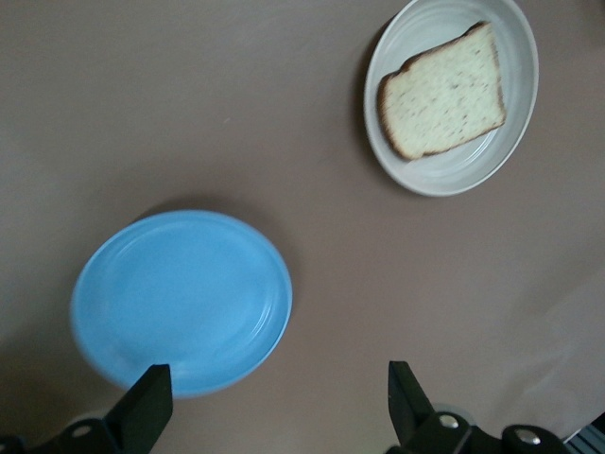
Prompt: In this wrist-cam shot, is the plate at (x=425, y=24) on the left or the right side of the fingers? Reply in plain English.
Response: Compared with the jaws, the plate at (x=425, y=24) is off to the right.

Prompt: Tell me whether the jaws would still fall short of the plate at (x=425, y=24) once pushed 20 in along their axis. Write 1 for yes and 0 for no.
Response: 0

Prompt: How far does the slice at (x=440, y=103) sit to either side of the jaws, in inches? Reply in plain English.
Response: The lateral move that lines the hand up with the slice at (x=440, y=103) is 5.8 in right.

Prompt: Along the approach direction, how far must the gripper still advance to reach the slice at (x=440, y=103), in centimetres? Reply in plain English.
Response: Counting only the direction the gripper points, the slice at (x=440, y=103) is ahead of the jaw tips by 22.2 cm.

